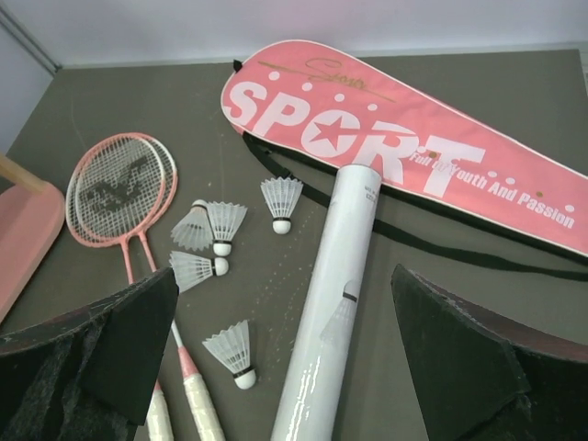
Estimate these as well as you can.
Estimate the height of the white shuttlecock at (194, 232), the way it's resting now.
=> 1.8 in
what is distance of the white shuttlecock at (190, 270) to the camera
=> 20.3 in
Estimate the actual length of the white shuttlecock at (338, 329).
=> 2.5 in
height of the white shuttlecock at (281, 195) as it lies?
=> 1.9 in
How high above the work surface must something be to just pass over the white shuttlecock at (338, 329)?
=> 2.5 in
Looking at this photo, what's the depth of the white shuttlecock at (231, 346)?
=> 17.8 in
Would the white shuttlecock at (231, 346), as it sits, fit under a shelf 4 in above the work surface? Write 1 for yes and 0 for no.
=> 1
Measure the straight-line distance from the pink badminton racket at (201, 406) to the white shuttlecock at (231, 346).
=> 3.2 in
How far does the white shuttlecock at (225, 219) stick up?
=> 1.8 in
